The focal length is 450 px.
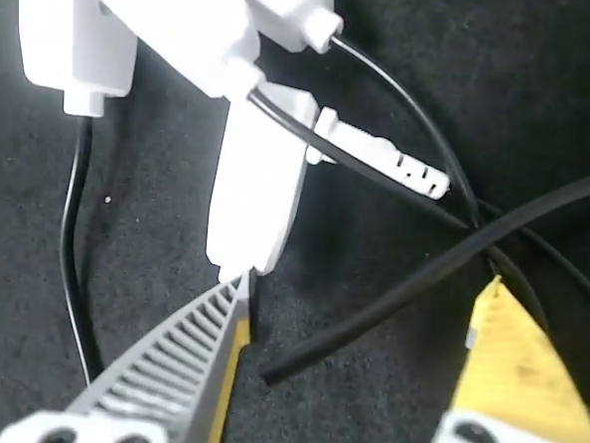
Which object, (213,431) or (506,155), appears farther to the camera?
(506,155)

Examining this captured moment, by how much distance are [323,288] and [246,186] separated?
4.3 centimetres

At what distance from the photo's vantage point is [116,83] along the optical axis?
0.441ft

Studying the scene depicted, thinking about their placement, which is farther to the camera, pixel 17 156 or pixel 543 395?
pixel 17 156

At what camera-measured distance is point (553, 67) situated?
12.1cm

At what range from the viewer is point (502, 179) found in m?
0.13

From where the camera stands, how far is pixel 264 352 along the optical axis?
5.82 inches

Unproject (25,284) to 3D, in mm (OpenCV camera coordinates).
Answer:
(-99, 23, 163)

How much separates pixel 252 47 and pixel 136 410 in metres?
0.08

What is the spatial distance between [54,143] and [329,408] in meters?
0.13

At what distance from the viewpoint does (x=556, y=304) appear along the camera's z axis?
0.424ft

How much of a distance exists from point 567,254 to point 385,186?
0.182 ft

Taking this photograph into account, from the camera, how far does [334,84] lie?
0.433ft

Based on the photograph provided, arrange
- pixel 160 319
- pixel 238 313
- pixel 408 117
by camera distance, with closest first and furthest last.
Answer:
1. pixel 238 313
2. pixel 408 117
3. pixel 160 319

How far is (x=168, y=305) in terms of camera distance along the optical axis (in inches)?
6.00

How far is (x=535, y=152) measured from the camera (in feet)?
0.41

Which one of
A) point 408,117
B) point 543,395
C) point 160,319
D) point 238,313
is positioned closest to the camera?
point 543,395

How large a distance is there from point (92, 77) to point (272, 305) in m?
0.09

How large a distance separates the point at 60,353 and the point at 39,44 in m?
0.11

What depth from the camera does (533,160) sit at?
0.412 ft

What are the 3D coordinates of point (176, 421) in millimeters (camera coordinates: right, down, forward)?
(-20, 34, 77)

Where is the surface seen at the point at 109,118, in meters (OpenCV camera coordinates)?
(-0.061, -0.034, 0.147)

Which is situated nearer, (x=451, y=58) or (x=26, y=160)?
(x=451, y=58)
